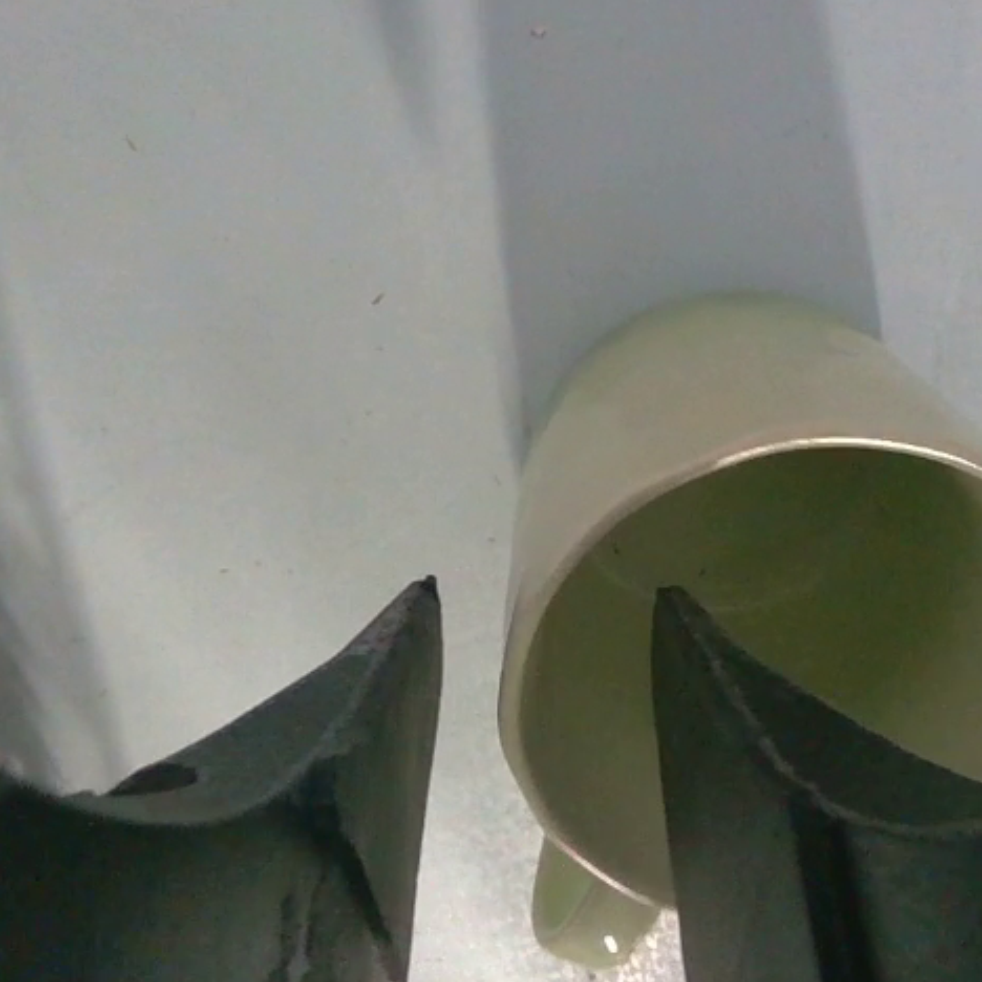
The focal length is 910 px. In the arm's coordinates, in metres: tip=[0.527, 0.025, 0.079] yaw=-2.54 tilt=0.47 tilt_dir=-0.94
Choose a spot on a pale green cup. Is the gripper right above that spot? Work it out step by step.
Pale green cup: at (773, 500)
Spot straight below the gripper: (545, 598)
Error right in the picture ≈ 0.050 m
Error up in the picture ≈ -0.008 m (measured in the arm's xy plane; from this camera angle, the point appears above the landing spot)
Picture right, in the arm's axes = (cos(yaw), sin(yaw)) = (cos(-2.54), sin(-2.54)) = (-0.824, -0.566)
Picture up, in the arm's axes = (-sin(yaw), cos(yaw)) = (0.566, -0.824)
Move = error right × picture right + error up × picture up = 0.050 × (-0.824, -0.566) + (-0.008) × (0.566, -0.824) = (-0.046, -0.022) m
New position = tip + move = (0.527, 0.025) + (-0.046, -0.022) = (0.481, 0.003) m
Distance to move = √((-0.046)² + (-0.022)²) = 0.051 m
Lined up (within 0.02 m)? 0.051 ≥ 0.02, so no
